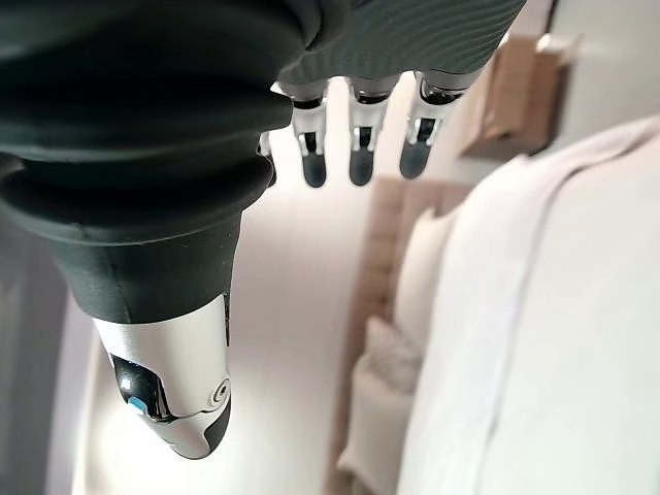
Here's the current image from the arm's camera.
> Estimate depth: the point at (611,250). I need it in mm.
Looks like 468 mm.
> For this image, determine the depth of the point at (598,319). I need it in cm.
It's about 46.4 cm away.
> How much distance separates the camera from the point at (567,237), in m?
Maybe 0.571 m.
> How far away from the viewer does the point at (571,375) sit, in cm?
It's about 49.3 cm away.
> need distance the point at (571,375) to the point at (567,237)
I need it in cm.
About 23.5 cm, straight-line.
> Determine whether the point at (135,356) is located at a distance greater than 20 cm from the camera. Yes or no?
no
